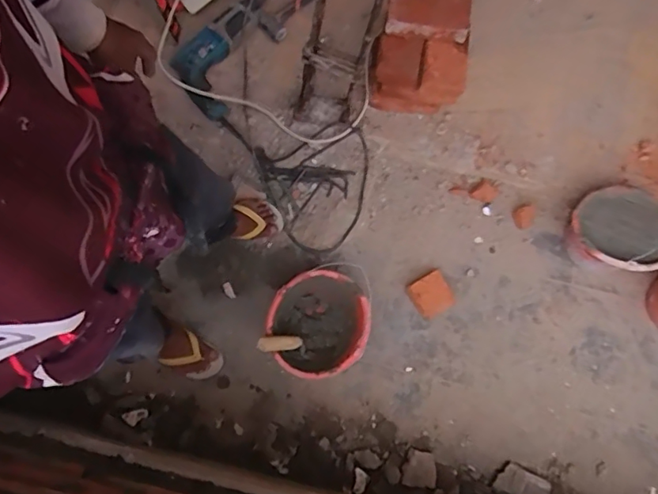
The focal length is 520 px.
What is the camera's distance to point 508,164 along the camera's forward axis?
60.27 inches

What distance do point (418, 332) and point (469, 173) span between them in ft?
1.612

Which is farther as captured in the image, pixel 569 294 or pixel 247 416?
pixel 569 294

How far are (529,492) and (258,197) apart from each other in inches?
40.49

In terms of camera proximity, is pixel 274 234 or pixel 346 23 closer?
pixel 274 234

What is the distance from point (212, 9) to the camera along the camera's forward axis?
1.464 metres

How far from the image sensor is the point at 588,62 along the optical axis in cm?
170.8

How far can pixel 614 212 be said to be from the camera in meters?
1.435

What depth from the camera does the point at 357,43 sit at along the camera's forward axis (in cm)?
170.8

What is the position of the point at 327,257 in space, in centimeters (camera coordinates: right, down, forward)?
(-0.5, 3.0, 145.1)

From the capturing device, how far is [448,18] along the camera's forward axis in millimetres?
1324

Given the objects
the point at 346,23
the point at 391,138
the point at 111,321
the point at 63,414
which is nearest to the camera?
the point at 111,321

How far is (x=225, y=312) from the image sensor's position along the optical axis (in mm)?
1399

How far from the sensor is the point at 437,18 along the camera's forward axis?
4.355 ft

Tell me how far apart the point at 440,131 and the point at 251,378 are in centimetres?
86.4

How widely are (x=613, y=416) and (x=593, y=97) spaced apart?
0.936m

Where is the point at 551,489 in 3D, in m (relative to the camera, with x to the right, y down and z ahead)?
(0.559, 0.612, 1.374)

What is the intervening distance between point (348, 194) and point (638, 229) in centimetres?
74.5

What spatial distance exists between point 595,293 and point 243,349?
3.339 feet

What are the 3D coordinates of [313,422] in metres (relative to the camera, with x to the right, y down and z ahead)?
(-0.042, 0.452, 1.354)

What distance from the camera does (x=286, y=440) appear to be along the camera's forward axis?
52.08 inches

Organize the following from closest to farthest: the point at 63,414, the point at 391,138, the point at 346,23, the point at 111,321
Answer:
the point at 111,321 < the point at 63,414 < the point at 391,138 < the point at 346,23

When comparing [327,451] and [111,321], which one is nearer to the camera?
[111,321]
